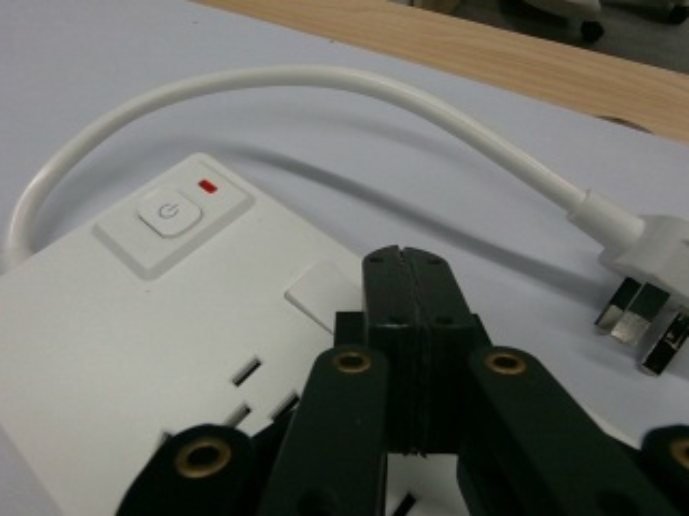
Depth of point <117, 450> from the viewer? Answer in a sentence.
Point <117, 450> is at a depth of 9.7 cm.
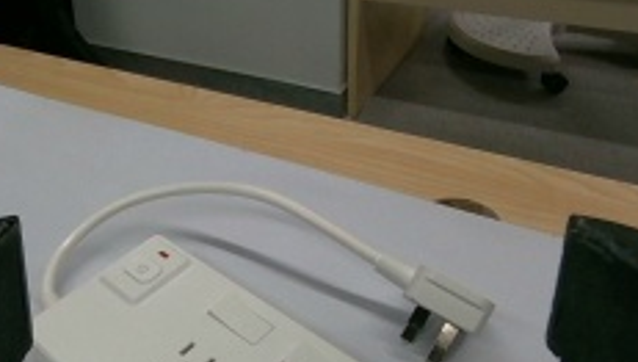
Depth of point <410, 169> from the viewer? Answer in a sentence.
Point <410, 169> is at a depth of 43.8 cm.
